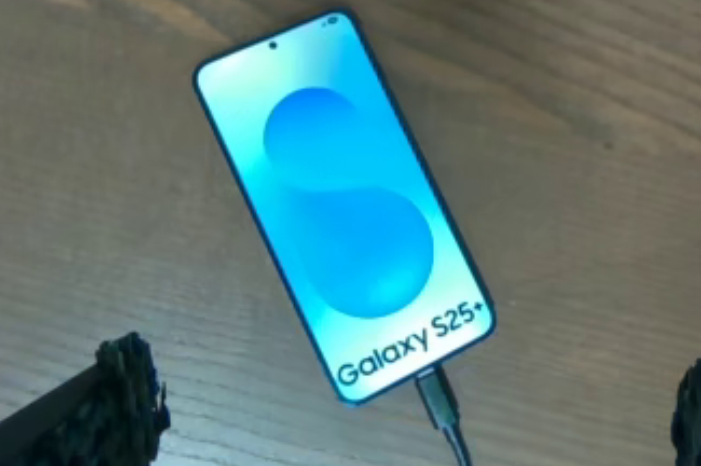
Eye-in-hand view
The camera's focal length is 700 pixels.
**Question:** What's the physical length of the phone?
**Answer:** 6.2in

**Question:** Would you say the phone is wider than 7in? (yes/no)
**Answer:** no

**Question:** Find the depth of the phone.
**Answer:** 11.8in

